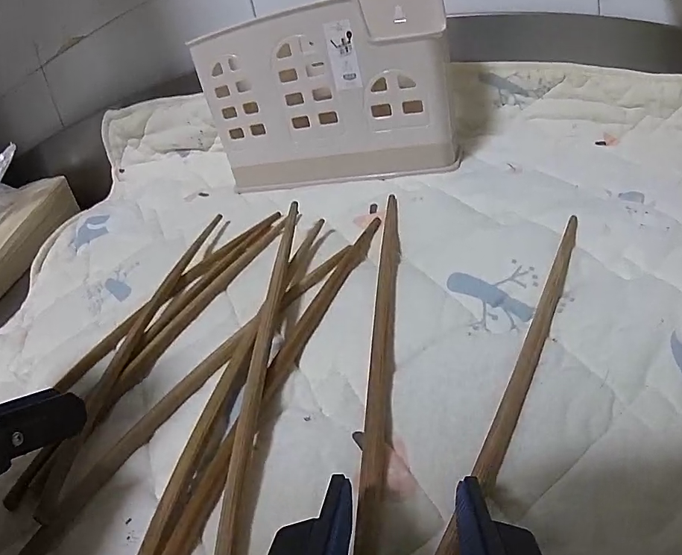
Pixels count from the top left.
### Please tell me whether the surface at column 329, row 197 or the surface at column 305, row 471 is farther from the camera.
surface at column 329, row 197

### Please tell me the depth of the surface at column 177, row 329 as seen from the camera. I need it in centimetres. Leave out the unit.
24.4

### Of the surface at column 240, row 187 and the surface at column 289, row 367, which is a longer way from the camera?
surface at column 240, row 187

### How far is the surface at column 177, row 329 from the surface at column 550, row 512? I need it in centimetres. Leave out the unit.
20.6

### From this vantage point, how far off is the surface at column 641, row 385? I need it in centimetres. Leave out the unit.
14.1

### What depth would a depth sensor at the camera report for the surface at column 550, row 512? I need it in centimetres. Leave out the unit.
11.3

